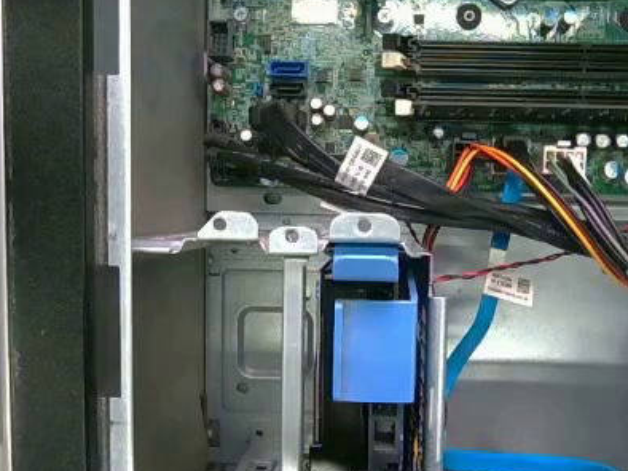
How far from the camera would you say point <431, 61> is? Answer: 11.3 inches
Estimate the distance from the camera to point <471, 388>. Answer: 12.5 inches
What depth would a depth sensor at the camera report for point <265, 374>? Answer: 12.7 inches
For this image, determine the depth of point <410, 24>. Answer: 11.6 inches
Tell me how far into the scene point <622, 331> sits, measured from the camera. Answer: 12.1 inches
